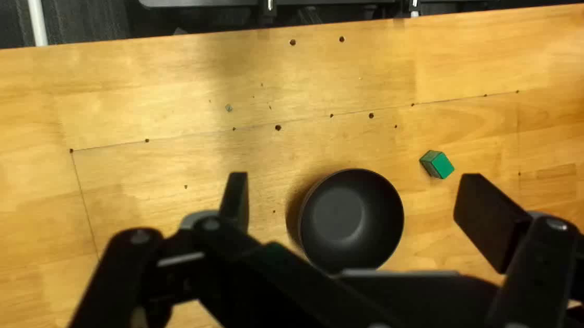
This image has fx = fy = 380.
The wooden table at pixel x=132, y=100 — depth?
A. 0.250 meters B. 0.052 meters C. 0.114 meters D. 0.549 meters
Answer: D.
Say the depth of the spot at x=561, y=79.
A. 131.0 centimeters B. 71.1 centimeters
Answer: B.
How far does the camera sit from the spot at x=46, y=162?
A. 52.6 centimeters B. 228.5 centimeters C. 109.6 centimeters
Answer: A.
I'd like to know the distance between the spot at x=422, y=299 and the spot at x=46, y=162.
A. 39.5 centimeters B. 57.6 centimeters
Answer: B.
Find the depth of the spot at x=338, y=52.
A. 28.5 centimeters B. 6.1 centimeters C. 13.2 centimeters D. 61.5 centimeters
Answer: D.
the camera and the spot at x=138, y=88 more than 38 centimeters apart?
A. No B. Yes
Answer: B.
